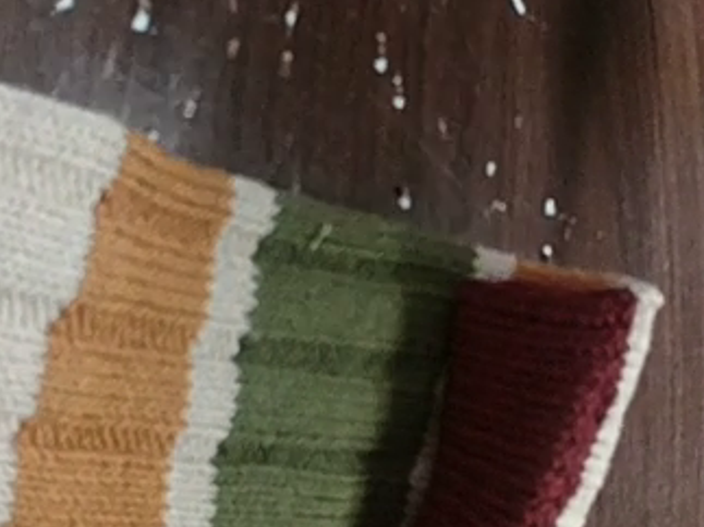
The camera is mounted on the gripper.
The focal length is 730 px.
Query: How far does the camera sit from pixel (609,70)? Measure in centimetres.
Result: Pixel (609,70) sits about 15.0 cm away.
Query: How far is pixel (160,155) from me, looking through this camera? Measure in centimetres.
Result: Around 7.4 cm.
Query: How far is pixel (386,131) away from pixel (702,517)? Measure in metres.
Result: They're about 0.142 m apart.
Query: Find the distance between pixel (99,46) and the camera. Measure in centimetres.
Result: It's about 7.8 cm away.
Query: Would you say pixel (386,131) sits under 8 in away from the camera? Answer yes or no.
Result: yes
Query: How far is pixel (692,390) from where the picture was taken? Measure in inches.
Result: 6.7 in or so.
